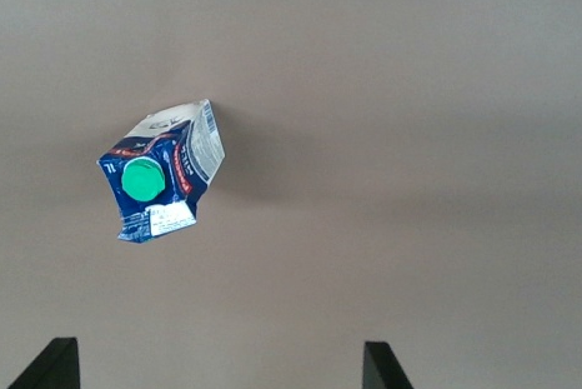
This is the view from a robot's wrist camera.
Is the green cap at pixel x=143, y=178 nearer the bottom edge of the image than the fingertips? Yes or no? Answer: No
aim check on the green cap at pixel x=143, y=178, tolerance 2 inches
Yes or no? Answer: No
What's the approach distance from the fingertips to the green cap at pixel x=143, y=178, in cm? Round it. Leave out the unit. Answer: 22
